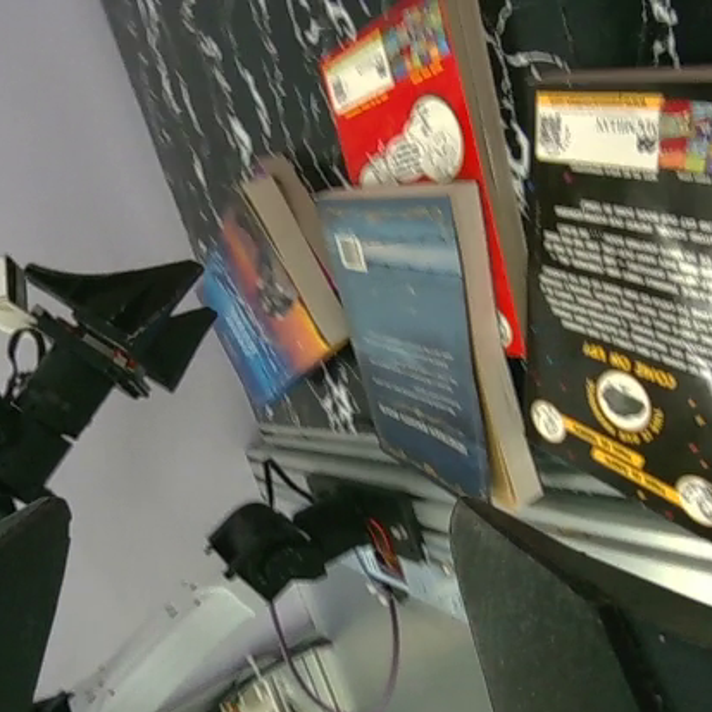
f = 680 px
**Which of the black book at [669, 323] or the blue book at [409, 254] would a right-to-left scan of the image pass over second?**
the blue book

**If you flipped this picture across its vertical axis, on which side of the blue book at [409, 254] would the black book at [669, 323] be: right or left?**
left

